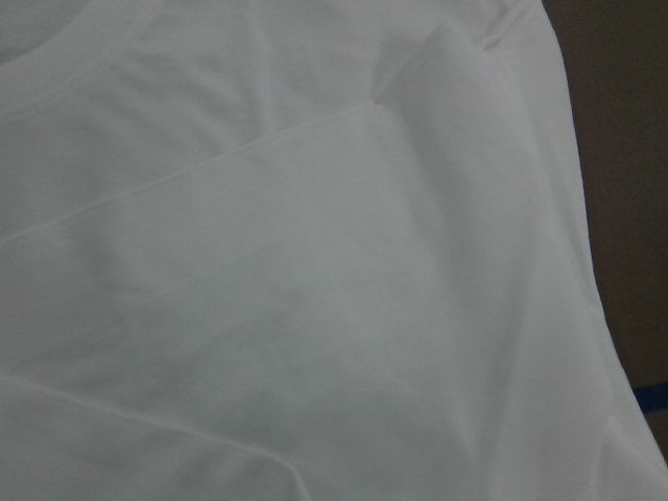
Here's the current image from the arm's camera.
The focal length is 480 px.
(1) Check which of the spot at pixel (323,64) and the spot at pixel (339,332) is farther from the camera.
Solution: the spot at pixel (323,64)
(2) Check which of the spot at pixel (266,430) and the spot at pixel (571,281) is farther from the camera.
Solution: the spot at pixel (571,281)
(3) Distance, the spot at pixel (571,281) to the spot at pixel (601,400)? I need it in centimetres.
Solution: 4.4 centimetres
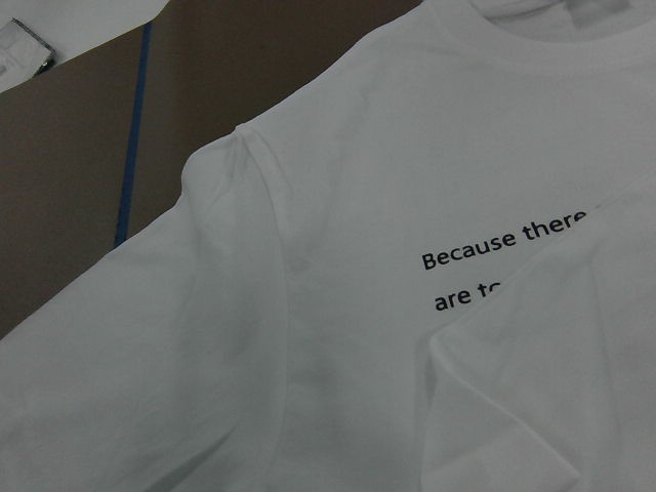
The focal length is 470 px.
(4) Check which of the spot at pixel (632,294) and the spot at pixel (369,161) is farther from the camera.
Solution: the spot at pixel (369,161)
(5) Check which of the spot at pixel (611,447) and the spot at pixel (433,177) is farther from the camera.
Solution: the spot at pixel (433,177)
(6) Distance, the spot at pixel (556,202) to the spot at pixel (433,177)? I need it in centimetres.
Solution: 6.4 centimetres
